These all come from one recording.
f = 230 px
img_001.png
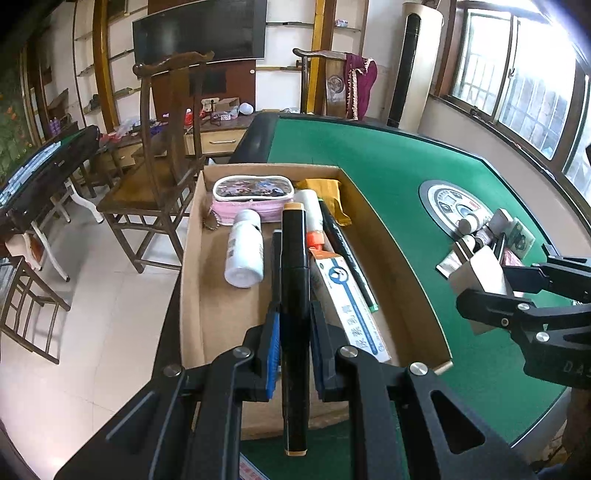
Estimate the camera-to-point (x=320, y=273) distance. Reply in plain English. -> Somewhere near 203 millimetres.
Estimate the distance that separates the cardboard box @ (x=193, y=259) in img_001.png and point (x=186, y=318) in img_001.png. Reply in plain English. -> Close to 67 millimetres.
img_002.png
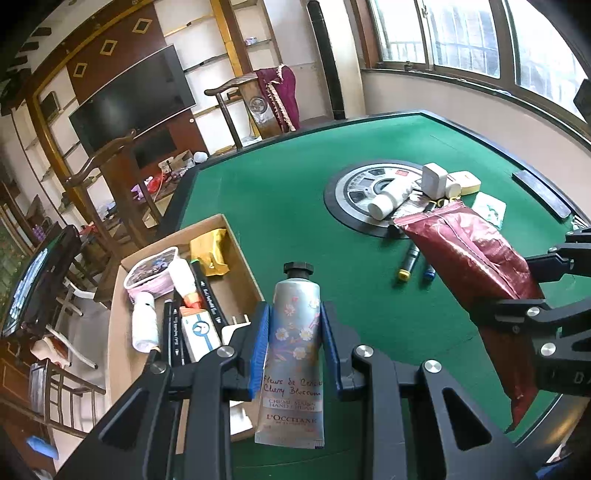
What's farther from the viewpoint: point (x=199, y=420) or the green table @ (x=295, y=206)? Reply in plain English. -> The green table @ (x=295, y=206) is the farther one.
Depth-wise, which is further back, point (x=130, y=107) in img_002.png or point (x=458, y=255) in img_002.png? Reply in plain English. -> Point (x=130, y=107) in img_002.png.
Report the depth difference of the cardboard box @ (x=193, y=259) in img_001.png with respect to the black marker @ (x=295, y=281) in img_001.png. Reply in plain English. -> Roughly 88 millimetres.
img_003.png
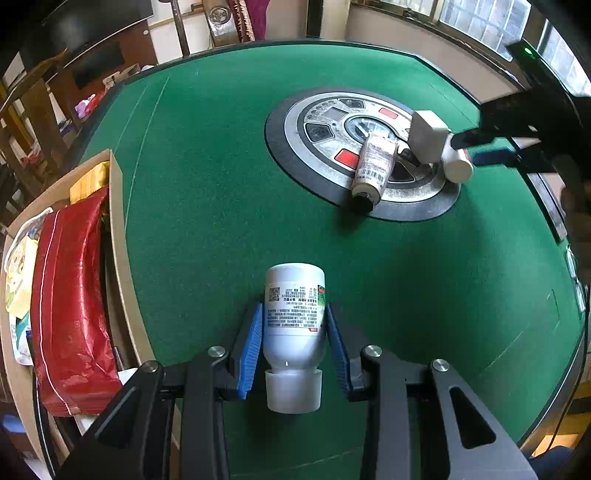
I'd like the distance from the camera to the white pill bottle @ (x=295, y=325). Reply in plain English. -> It's 104 millimetres away.
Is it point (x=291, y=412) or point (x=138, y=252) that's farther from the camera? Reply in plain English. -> Point (x=138, y=252) is further.
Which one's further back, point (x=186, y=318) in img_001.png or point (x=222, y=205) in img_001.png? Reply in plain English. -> I'd go with point (x=222, y=205) in img_001.png.
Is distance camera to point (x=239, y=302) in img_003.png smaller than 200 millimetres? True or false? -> true
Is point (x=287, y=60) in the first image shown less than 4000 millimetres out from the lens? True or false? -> true
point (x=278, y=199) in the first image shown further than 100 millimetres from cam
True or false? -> true
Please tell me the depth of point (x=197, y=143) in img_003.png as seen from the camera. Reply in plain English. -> Around 203 millimetres.
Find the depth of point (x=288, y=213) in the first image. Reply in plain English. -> The camera is 125 millimetres from point (x=288, y=213) in the first image.
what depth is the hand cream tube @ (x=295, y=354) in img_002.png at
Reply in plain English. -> The camera is 93 millimetres from the hand cream tube @ (x=295, y=354) in img_002.png.
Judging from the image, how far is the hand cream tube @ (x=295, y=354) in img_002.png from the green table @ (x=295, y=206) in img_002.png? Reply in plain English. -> Close to 303 millimetres.
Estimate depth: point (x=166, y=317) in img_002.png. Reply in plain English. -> Its depth is about 234 millimetres.
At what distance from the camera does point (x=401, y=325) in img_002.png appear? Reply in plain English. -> I'd estimate 198 millimetres.
